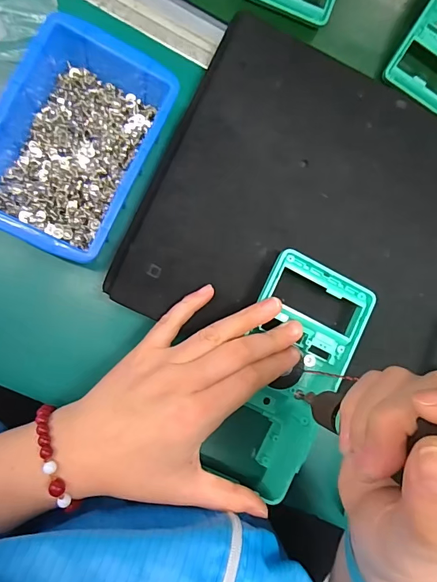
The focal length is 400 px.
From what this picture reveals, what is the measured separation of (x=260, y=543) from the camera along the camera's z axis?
0.246 meters

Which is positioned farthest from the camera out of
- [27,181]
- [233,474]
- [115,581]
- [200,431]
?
[233,474]

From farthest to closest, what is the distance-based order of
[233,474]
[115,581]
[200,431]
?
[233,474] → [200,431] → [115,581]

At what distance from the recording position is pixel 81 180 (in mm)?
297

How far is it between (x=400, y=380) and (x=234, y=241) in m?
0.159

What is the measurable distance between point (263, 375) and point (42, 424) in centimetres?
14.6

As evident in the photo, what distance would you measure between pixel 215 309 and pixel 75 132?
173 millimetres

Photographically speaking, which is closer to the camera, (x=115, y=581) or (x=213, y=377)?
(x=115, y=581)

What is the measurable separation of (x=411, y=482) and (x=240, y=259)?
197mm

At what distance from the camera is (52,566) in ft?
0.640

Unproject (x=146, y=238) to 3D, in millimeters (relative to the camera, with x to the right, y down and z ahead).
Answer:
(-54, -39, 291)

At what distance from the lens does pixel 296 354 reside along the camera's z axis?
292mm

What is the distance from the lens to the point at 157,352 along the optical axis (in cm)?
27.0

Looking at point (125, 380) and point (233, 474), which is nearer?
point (125, 380)

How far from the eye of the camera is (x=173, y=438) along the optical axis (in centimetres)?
24.6

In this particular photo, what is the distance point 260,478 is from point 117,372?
0.151m

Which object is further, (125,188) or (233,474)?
(233,474)

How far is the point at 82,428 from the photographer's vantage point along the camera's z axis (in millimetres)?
248

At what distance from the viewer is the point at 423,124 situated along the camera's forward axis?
343mm

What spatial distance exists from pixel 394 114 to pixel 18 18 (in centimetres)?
28.8

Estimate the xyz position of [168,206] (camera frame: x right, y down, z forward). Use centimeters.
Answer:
(-3.8, -6.4, 29.7)

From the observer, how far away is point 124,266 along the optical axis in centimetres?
28.6

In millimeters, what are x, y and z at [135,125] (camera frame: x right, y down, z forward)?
(-65, -127, 302)
